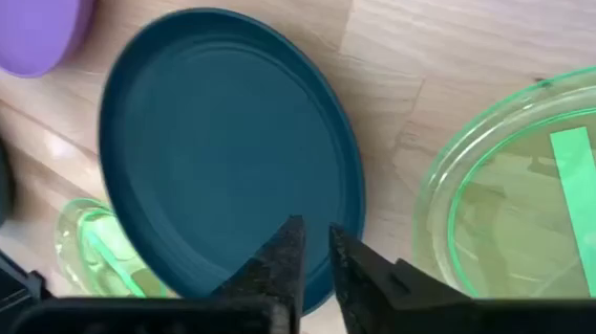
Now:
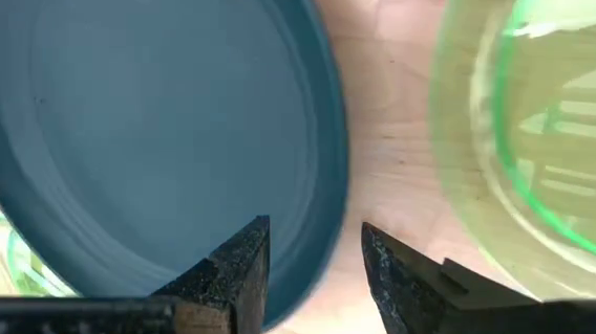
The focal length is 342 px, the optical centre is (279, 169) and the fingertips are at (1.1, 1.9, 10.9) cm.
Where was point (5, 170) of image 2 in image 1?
[120, 181]
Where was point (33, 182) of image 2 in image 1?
[134, 192]
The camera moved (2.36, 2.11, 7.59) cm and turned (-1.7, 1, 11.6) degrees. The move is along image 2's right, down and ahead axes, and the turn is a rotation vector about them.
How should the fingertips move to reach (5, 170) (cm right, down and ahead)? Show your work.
Same point in image 1: (120, 181)
Lens distortion: small
Without the rotation = (120, 181) rotated by (1.7, -1, -11.6) degrees = (118, 203)
Parallax in x = 118 - 5 = 113 px
Pixels from centre = 118 - 279 = -161 px
Depth = (focal length · move right - pixels from centre · move ahead) / parallax = (342 · 2.36 - (-161) · 7.59) / 113 = (807.12 - (-1221.99)) / 113 = 2029.11 / 113 = 18.0 cm
Right of the camera ≈ -14.6 cm
Down from the camera ≈ 0.0 cm
Offset = (right, down, depth) - fingertips = (-14.6, 0.0, 18.0) - (1.1, 1.9, 10.9) = (-15.7, -1.9, 7.1) cm
Between the fingers? no
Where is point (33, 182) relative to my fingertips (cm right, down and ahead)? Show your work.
Same point in image 1: (134, 192)
Lens distortion: small
Without the rotation = (134, 192) rotated by (1.7, -1, -11.6) degrees = (134, 211)
Parallax in x = 134 - 33 = 101 px
Pixels from centre = 134 - 279 = -145 px
Depth = (focal length · move right - pixels from centre · move ahead) / parallax = (342 · 2.36 - (-145) · 7.59) / 101 = (807.12 - (-1100.55)) / 101 = 1907.67 / 101 = 18.9 cm
Right of the camera ≈ -13.8 cm
Down from the camera ≈ 0.7 cm
Offset = (right, down, depth) - fingertips = (-13.8, 0.7, 18.9) - (1.1, 1.9, 10.9) = (-14.9, -1.2, 8.0) cm
Between the fingers? no
